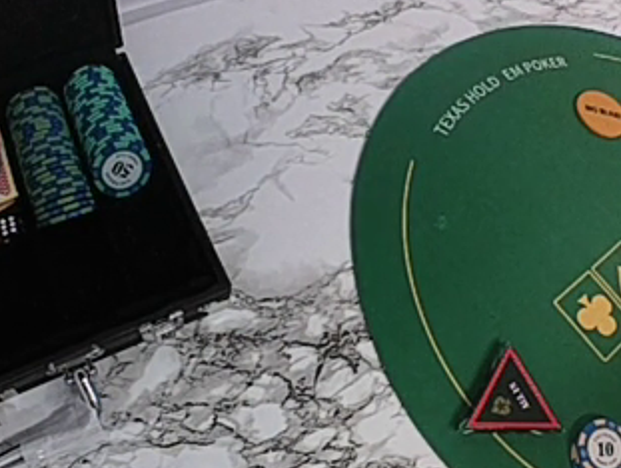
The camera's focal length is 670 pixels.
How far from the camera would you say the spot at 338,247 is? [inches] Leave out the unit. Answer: 17.6
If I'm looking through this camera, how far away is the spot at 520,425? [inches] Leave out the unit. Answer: 15.2
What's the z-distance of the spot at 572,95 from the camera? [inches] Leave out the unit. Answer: 21.3
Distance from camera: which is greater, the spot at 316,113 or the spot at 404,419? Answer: spot at 316,113
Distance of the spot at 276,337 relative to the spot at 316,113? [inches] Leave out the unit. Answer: 7.0
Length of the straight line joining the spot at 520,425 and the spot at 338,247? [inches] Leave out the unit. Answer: 6.5
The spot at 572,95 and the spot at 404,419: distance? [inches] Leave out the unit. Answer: 12.7
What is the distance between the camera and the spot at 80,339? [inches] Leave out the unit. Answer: 14.4
